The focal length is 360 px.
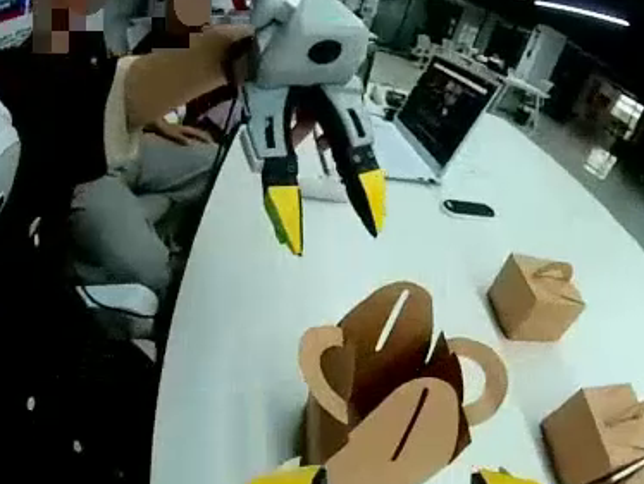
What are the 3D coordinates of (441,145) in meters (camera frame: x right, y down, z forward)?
(0.257, -0.223, 0.765)

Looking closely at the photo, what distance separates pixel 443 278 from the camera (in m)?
0.518

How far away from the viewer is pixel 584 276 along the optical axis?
604mm

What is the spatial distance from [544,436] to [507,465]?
7.1 cm

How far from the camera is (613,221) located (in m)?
0.925

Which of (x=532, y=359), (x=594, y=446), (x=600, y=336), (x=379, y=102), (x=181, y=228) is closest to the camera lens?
(x=594, y=446)

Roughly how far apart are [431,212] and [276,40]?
0.514 metres

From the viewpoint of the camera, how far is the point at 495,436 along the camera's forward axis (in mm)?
316

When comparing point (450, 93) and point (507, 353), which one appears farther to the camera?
point (450, 93)

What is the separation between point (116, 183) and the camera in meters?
0.879

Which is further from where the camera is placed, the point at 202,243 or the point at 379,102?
the point at 379,102

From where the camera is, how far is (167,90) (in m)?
0.312

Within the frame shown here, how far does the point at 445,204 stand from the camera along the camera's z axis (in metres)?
0.684

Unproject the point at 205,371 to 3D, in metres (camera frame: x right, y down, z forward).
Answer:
(-0.125, 0.127, 0.347)

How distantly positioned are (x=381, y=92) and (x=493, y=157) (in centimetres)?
53.1

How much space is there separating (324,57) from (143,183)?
3.066ft

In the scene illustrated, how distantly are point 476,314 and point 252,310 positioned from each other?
30.2cm

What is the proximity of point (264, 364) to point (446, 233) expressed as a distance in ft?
1.341

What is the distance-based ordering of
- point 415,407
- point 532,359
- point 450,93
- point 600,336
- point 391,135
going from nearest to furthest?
1. point 415,407
2. point 532,359
3. point 600,336
4. point 450,93
5. point 391,135

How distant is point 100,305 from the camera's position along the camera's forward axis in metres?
0.546

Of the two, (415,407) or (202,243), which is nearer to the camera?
(415,407)

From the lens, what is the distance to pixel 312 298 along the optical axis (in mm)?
448

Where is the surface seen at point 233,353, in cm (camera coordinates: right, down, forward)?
(-9.8, 11.5, 36.8)
